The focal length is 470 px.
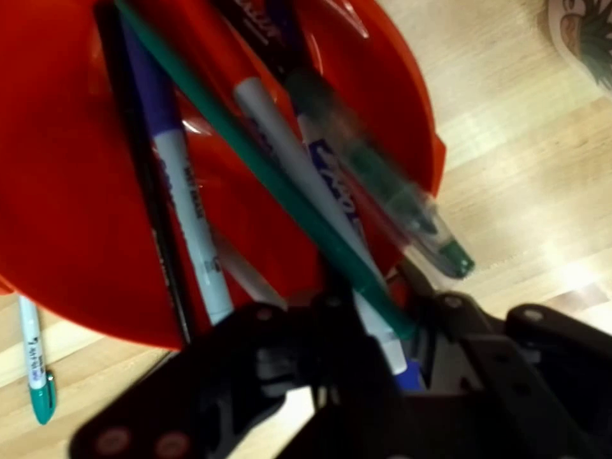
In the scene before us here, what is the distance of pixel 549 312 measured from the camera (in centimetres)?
12.3

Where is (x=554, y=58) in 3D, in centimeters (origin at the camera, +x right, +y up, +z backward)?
(10.4, 7.1, -20.1)

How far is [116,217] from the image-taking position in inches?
7.53

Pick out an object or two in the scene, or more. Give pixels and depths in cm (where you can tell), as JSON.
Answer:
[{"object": "desk", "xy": [524, 165], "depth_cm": 23.7}, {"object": "red cup", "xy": [32, 185], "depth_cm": 16.8}, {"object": "green pencil", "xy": [261, 169]}]

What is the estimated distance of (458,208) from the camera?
25.1 cm

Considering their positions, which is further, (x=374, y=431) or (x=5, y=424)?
(x=5, y=424)

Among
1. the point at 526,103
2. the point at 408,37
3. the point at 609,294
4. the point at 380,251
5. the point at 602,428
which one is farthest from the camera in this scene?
the point at 609,294

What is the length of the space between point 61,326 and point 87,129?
0.496 ft

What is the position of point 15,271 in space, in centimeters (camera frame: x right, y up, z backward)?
(-9.9, -1.4, -15.5)

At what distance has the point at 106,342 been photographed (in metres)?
0.294

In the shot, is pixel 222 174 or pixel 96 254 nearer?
pixel 96 254

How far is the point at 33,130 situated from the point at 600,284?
32.2cm

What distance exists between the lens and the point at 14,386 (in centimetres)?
31.6

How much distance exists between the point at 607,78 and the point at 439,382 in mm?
116

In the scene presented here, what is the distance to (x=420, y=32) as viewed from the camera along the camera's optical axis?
188 mm

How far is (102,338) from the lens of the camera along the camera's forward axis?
292 mm

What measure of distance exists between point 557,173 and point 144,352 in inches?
10.42

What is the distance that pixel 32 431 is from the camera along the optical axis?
0.357 m
